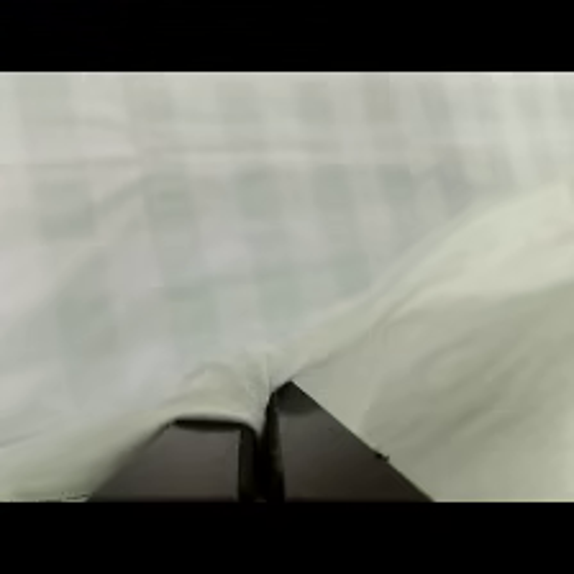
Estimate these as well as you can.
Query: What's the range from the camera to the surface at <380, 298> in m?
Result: Roughly 0.544 meters
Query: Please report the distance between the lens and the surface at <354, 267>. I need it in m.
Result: Roughly 0.537 meters
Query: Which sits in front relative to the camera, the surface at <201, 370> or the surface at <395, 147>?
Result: The surface at <201, 370>
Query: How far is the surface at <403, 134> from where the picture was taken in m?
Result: Roughly 0.595 meters
